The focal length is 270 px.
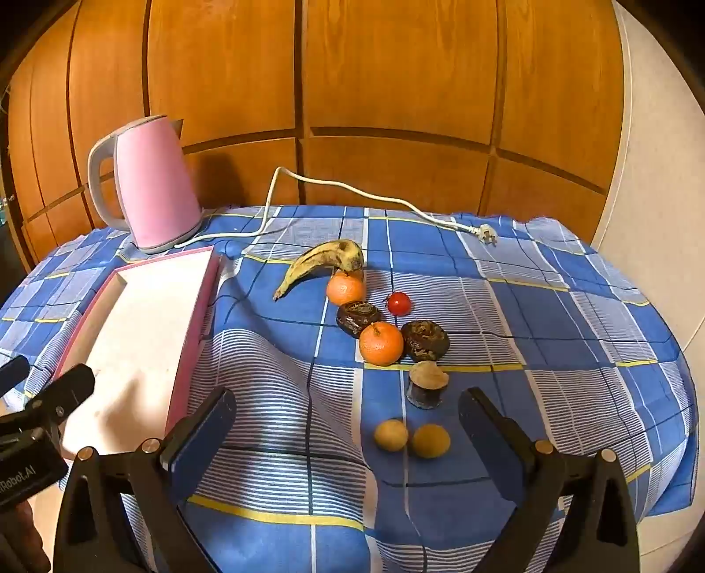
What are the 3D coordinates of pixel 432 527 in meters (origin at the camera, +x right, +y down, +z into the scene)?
(0.056, 0.145, 0.128)

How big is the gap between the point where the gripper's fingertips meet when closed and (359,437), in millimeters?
81

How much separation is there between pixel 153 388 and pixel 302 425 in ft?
0.514

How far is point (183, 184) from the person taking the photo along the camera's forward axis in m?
0.374

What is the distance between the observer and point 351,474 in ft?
0.456

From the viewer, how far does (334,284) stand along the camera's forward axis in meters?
0.287

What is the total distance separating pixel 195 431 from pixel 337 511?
112 mm

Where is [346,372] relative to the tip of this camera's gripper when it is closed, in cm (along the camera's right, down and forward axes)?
(-0.2, 2.0, 10.4)

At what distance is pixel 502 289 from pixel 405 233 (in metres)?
0.184

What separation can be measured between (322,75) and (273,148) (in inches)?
7.04

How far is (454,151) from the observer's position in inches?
17.29

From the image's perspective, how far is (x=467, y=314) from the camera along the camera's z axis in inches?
11.54

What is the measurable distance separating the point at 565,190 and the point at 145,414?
82.8cm

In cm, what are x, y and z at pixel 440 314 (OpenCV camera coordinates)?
(10.5, 0.8, 29.3)

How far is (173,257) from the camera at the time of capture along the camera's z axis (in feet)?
1.077

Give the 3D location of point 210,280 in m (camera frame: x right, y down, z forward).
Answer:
(-0.166, -0.032, 0.299)

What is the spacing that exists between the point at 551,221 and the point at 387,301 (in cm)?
51.5

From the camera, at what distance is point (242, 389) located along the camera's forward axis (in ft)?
0.614

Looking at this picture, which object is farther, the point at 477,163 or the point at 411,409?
the point at 477,163

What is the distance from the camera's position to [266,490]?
0.138 m

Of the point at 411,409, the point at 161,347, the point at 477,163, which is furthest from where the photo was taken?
the point at 477,163

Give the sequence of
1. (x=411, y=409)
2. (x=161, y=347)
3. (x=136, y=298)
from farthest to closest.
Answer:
(x=136, y=298) > (x=161, y=347) > (x=411, y=409)

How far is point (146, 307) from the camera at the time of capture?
0.282 metres

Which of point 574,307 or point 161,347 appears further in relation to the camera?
point 574,307

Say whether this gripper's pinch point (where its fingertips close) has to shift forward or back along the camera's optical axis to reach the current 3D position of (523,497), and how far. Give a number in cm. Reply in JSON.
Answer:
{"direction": "back", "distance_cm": 8.2}

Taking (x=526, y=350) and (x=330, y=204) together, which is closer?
(x=526, y=350)

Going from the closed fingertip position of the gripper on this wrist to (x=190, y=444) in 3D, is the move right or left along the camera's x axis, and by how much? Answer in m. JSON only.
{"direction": "left", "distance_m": 0.049}
